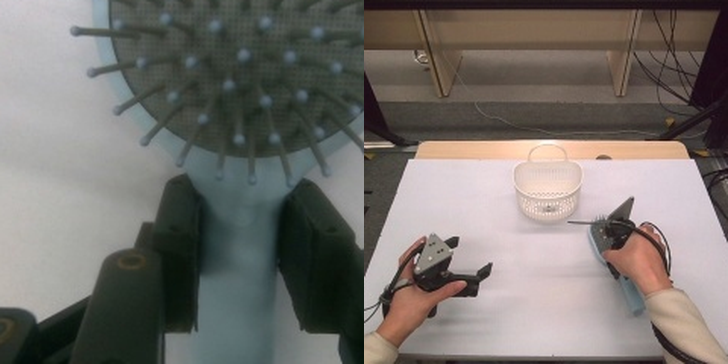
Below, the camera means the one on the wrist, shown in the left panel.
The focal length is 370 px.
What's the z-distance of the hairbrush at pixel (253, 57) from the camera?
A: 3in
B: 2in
A: 3in
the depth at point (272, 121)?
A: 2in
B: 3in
B: 3in
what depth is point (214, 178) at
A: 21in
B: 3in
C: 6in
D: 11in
B: 3in
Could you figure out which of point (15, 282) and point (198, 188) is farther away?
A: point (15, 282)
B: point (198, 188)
A: point (15, 282)
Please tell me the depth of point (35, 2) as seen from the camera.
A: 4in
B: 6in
A: 4in
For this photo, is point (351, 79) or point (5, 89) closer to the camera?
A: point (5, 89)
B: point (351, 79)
B: point (351, 79)
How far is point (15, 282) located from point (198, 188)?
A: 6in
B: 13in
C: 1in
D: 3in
D: 3in
